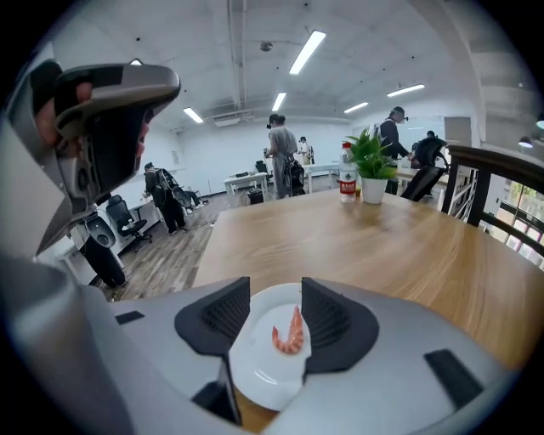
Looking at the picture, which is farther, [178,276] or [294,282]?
[178,276]

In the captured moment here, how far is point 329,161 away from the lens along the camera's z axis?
5.825 m

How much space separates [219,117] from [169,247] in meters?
4.842

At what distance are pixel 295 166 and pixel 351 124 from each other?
6442 millimetres

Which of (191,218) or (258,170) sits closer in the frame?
(191,218)

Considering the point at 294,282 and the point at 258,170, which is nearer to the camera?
the point at 294,282

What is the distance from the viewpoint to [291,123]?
490.7 cm

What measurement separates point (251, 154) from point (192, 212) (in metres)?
3.444

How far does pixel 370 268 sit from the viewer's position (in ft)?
0.667

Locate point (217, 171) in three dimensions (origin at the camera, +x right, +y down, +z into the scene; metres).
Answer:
(-2.531, -1.984, 5.218)

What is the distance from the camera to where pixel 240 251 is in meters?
0.315

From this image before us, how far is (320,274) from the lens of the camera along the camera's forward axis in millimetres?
220

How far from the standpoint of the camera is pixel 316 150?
5.546 metres

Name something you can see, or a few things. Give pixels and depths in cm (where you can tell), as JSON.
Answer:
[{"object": "bottle", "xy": [347, 180], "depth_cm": 46.2}, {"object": "small orange shrimp", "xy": [296, 337]}, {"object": "white plate", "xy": [252, 361]}, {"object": "potted plant", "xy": [372, 169], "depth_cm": 40.9}, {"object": "round wooden table", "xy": [383, 247], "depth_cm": 24.1}]

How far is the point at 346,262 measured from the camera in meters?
0.232

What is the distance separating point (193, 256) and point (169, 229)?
1.350 meters

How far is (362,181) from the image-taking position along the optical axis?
455 millimetres

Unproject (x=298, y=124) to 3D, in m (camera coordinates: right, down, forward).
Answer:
(1.065, -4.077, 4.959)
